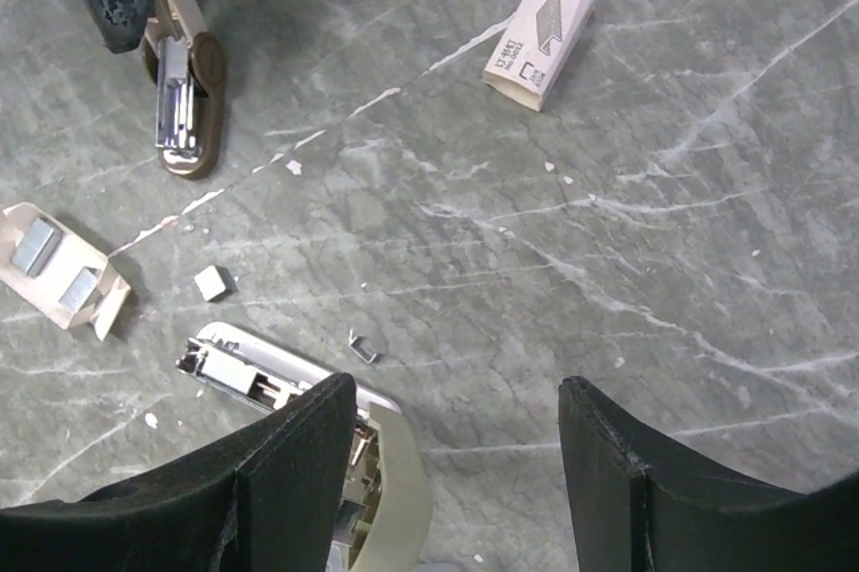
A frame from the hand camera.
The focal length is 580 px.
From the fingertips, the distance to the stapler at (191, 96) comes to 21.6 centimeters.
